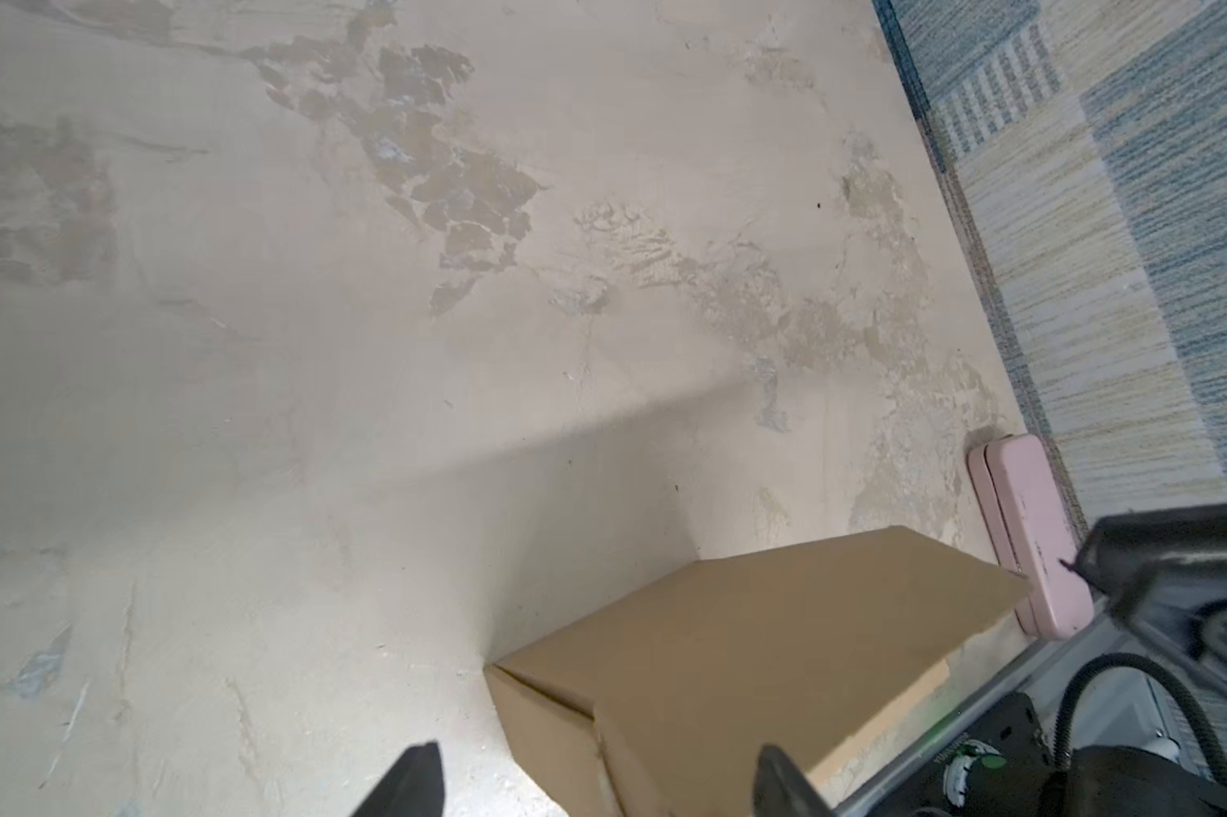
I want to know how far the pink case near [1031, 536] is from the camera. About 46 centimetres
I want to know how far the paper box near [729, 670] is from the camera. About 19 centimetres
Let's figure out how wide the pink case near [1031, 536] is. About 7 centimetres
